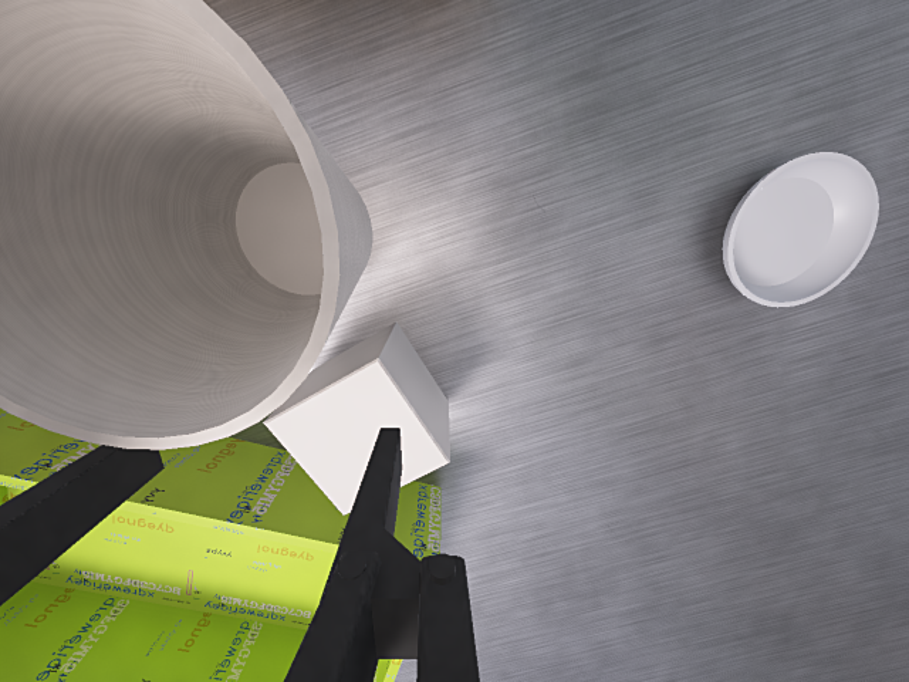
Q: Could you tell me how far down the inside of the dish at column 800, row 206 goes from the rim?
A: 10 millimetres.
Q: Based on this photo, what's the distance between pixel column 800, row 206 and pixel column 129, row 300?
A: 266 millimetres.
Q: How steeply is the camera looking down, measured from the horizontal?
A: 72 degrees.
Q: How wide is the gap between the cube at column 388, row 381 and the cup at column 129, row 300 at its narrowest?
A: 18 millimetres.
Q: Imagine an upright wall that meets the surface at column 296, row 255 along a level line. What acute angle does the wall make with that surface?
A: 90 degrees.
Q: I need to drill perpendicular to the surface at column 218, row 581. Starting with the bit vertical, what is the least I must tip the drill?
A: 0 degrees.
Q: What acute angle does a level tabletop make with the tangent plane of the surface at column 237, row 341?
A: 82 degrees.
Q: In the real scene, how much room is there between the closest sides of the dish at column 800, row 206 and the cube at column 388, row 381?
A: 145 millimetres.
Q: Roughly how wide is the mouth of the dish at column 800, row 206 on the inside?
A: 60 millimetres.
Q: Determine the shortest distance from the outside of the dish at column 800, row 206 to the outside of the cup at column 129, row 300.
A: 155 millimetres.
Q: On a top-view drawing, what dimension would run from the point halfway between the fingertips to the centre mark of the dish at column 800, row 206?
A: 220 millimetres.
